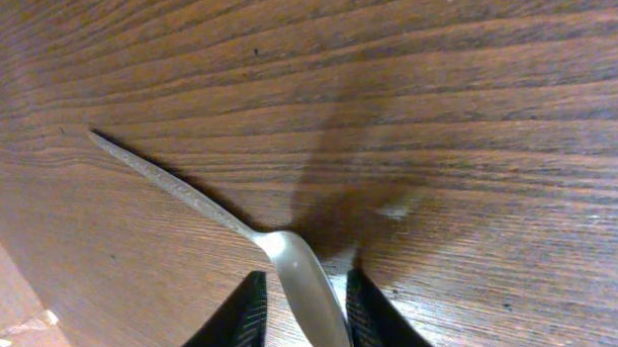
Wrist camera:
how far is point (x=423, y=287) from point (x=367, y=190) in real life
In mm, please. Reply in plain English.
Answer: Just about 30 millimetres.
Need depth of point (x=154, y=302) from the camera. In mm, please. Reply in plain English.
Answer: Depth: 192 millimetres.
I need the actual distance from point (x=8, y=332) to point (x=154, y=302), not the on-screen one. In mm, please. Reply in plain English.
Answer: Just about 279 millimetres.
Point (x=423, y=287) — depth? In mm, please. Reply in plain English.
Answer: 86 millimetres from the camera.
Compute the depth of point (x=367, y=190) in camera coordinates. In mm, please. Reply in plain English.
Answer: Point (x=367, y=190) sits about 82 millimetres away.
